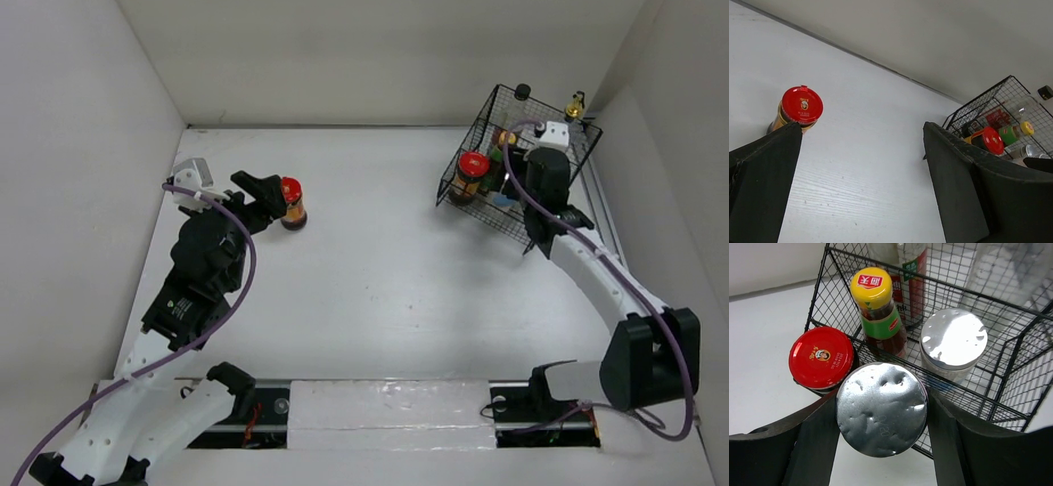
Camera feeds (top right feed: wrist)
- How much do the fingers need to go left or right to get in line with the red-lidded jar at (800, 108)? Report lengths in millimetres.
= left by 102
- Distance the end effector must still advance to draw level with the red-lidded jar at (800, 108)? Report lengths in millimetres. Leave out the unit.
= 142
